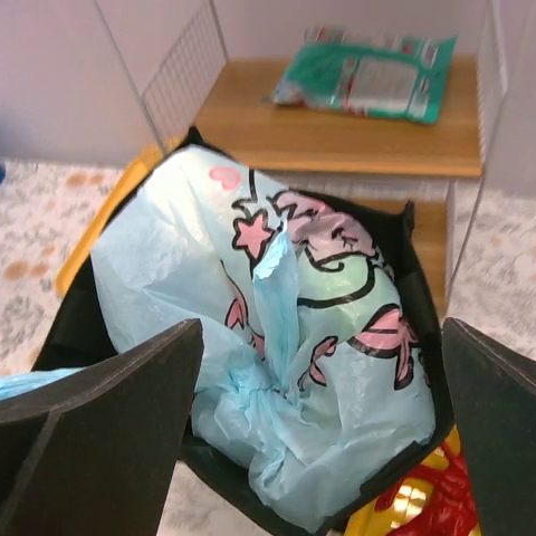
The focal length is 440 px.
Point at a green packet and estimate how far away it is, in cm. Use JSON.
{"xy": [367, 76], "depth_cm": 42.9}
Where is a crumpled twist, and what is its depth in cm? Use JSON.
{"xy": [260, 369], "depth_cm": 30.8}
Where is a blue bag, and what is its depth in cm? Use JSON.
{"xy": [324, 335], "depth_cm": 25.4}
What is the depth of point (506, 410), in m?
0.096
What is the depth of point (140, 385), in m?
0.100
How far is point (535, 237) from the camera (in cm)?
63.8
